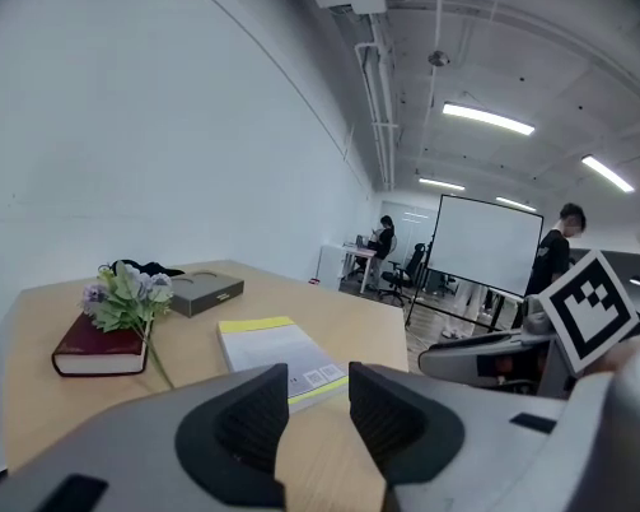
The Euclidean distance from the surface at 200,255 to the surface at 222,327 measures 71.9 centimetres.
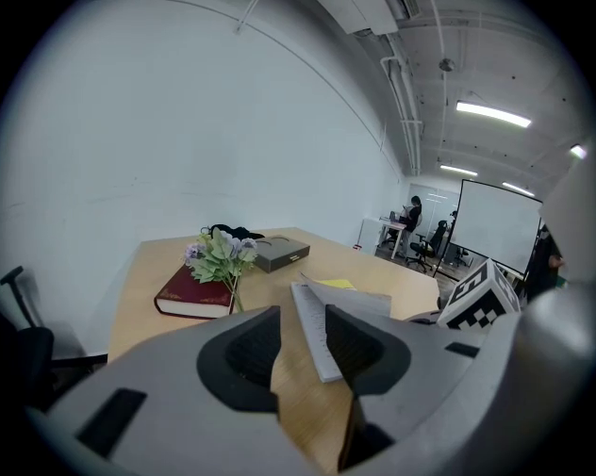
The Euclidean distance from the surface at 364,228 to the surface at 346,241 measures 54.0 centimetres.
